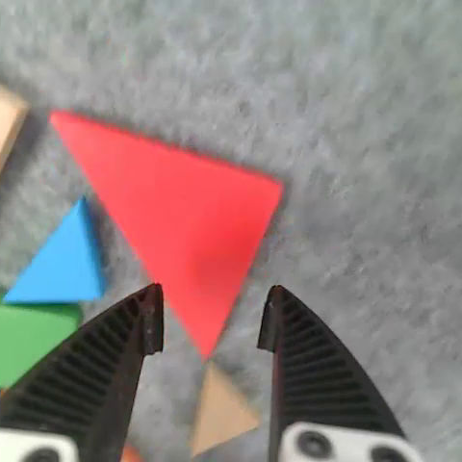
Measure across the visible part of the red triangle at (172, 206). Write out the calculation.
Actual size: about 4.0 cm
Edge pixels: (125, 238), (234, 165)
Size in the image = sqrt((234 - 125)^2 + (238 - 165)^2) = 131 px
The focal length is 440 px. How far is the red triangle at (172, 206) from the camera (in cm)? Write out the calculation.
Distance from the camera = focal length * actual size / size in the image = 440 * 4.0 / 131 = 13.4 cm
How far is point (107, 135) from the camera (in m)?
0.123
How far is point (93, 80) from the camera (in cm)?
12.4
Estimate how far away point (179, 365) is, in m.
0.167
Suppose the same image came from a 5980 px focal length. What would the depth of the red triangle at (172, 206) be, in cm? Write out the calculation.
Distance from the camera = focal length * actual size / size in the image = 5980 * 4.0 / 131 = 182.6 cm
